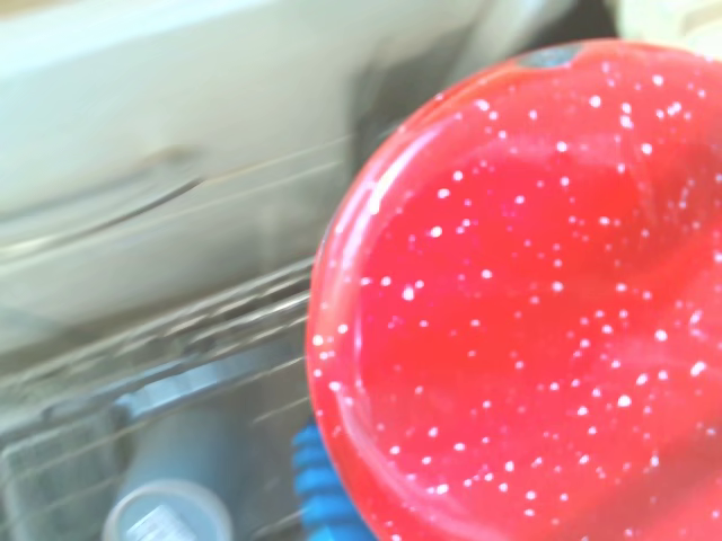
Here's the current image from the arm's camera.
* **proximity winner point [342, 65] vs point [149, 525]:** point [342, 65]
* **nearer the camera, point [484, 53] or point [203, 448]:** point [484, 53]
* **distance camera to point [438, 56]:** 37.6 cm
* **measured distance point [438, 56] to point [146, 488]:** 30.8 cm
* **depth reading for point [179, 406]:** 48.6 cm
* **dist point [342, 65] to point [203, 448]:** 26.7 cm
* **measured distance point [179, 406] to point [149, 525]:** 9.0 cm
